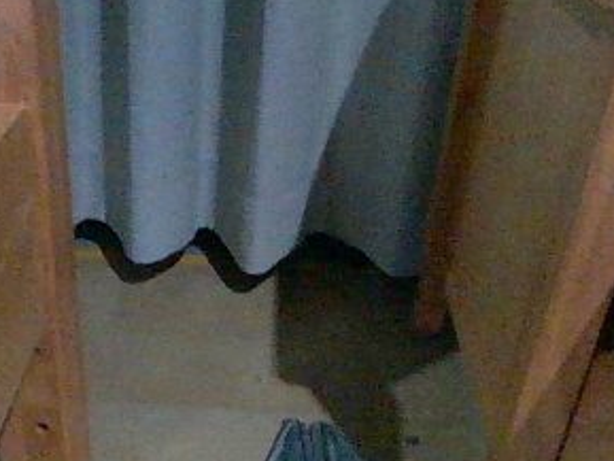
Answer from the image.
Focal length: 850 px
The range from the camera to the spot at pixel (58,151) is 53 cm.
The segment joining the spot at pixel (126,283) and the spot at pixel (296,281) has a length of 21 cm.
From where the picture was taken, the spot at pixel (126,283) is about 102 cm away.
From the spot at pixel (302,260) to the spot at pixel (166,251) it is 19 cm.
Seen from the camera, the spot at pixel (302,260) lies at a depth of 112 cm.
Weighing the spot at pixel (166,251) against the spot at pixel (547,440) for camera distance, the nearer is the spot at pixel (547,440).
